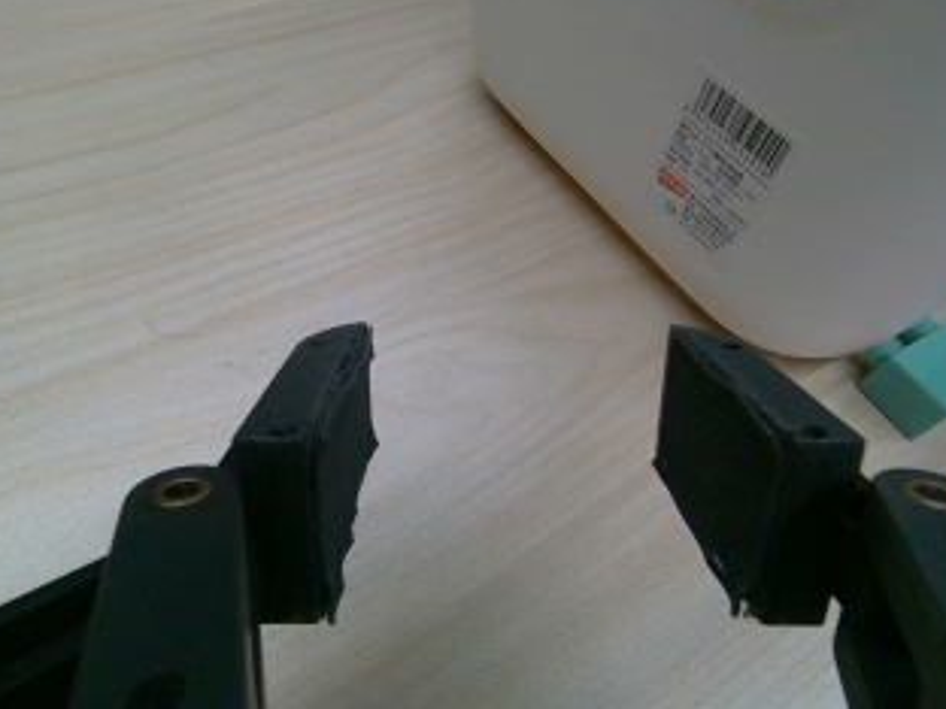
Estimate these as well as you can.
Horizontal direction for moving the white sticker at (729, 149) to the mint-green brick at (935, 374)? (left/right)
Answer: Right
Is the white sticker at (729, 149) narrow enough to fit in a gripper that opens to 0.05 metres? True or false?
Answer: True
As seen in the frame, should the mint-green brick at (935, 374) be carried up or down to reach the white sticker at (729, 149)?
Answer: Up
